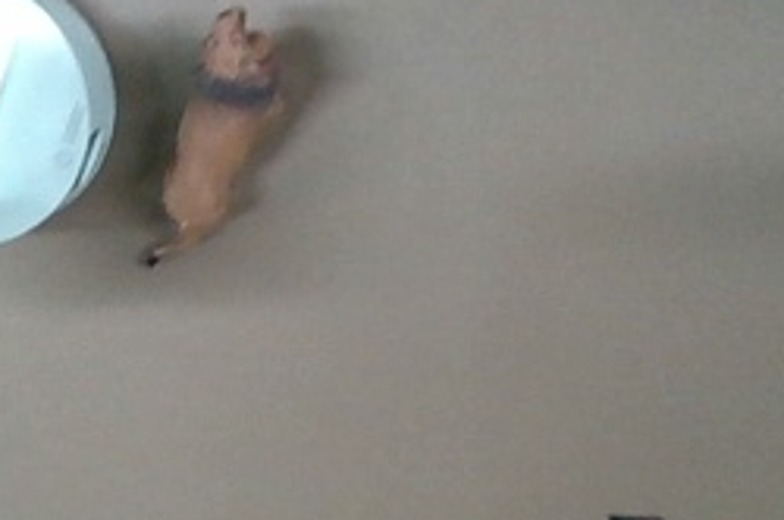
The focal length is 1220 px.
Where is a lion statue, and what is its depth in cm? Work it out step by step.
Pixel: (227, 145)
Edge pixels: (177, 132), (255, 154)
Size in pixels = √((255 − 177)² + (154 − 132)²) = 81 px
Physical size ≈ 3.2 cm
Depth = focal length × physical size ÷ size in pixels = 1220 × 3.2 ÷ 81 = 48.2 cm
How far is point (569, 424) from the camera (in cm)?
53.3
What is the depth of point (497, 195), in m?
0.521
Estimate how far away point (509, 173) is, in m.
0.519
